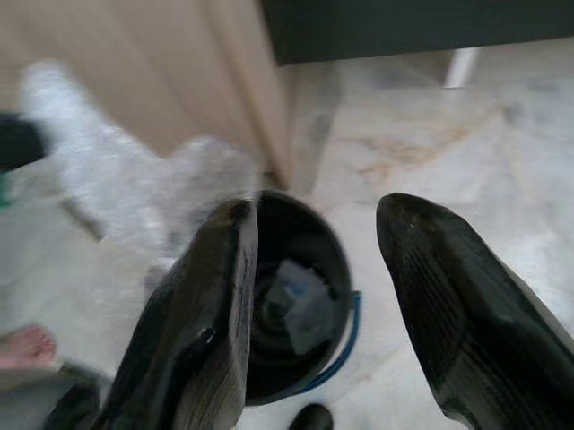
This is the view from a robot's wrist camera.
From where the picture was taken, the point at (59, 255) is about 91.8 centimetres away.
The photo places the point at (500, 284) at a depth of 5.9 centimetres.
Comparing how far the point at (152, 67) and the point at (377, 140) are from the camera, the nearer is the point at (152, 67).
The point at (221, 210) sits 8.1 centimetres from the camera.
Taking depth into account, the point at (152, 67) and the point at (221, 210) are 46.3 centimetres apart.
The point at (291, 135) lies at roughly 88.8 centimetres from the camera.
The photo places the point at (471, 210) at a depth of 77.4 centimetres.
The point at (377, 140) and the point at (291, 135) are 20.4 centimetres apart.
